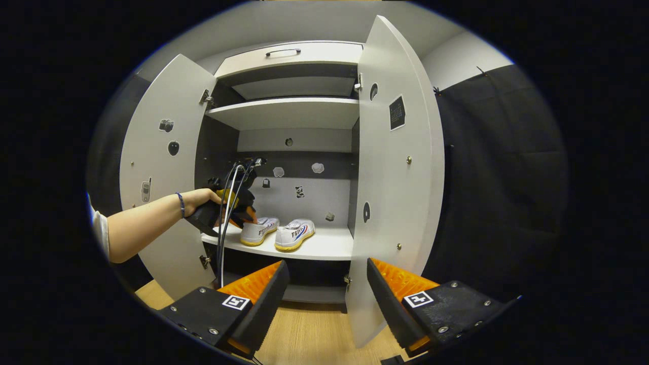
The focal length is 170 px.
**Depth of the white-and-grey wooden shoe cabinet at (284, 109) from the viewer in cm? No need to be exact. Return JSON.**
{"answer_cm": 42}

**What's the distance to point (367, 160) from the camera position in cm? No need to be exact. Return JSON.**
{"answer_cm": 30}

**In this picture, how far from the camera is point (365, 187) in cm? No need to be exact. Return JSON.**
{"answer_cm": 30}

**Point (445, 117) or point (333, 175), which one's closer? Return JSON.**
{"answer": "point (333, 175)"}

